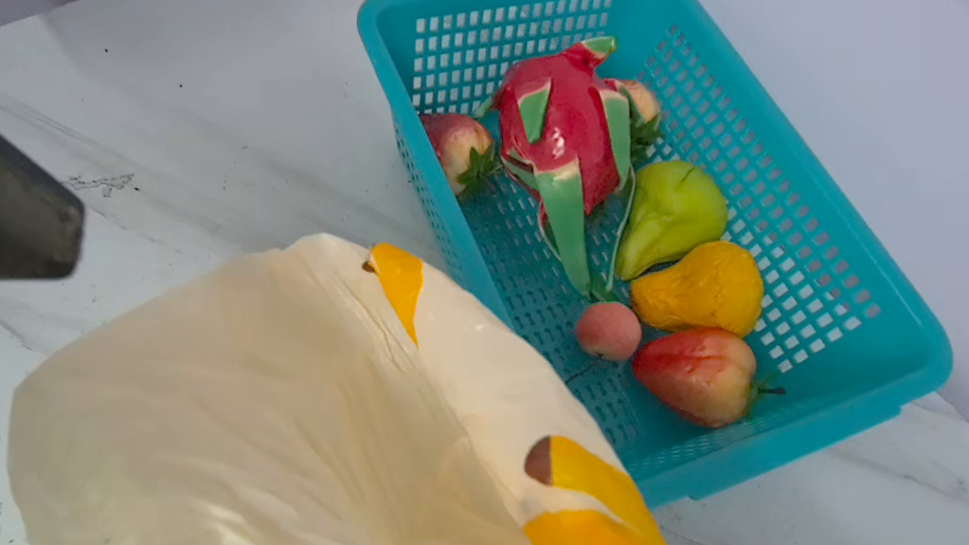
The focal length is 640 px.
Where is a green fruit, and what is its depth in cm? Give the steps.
Pixel: (680, 207)
Endpoints: (641, 168), (680, 258)
Size in pixels = sqrt((680 - 641)^2 + (258 - 168)^2) = 98 px
Physical size ≈ 6.6 cm
Distance = focal length * physical size / size in pixels = 640 * 6.6 / 98 = 43.1 cm
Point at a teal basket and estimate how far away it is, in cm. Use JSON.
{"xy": [851, 345], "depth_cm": 40.5}
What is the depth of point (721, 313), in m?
0.422
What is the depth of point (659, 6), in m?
0.496
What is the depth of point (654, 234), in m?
0.451
